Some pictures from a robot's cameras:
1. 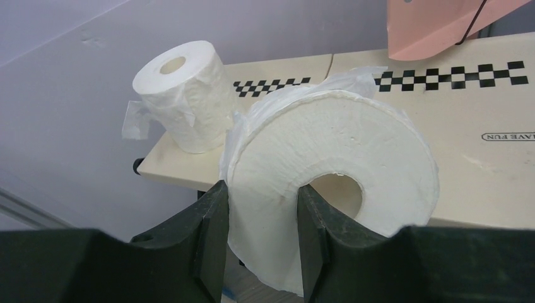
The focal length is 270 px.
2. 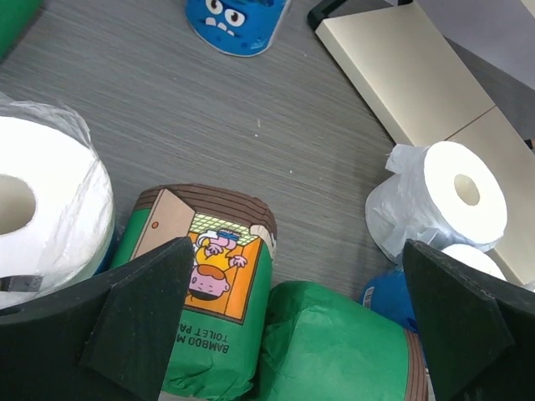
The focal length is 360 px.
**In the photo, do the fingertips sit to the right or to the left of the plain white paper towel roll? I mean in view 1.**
Right.

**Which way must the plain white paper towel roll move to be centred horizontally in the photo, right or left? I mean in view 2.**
Left.

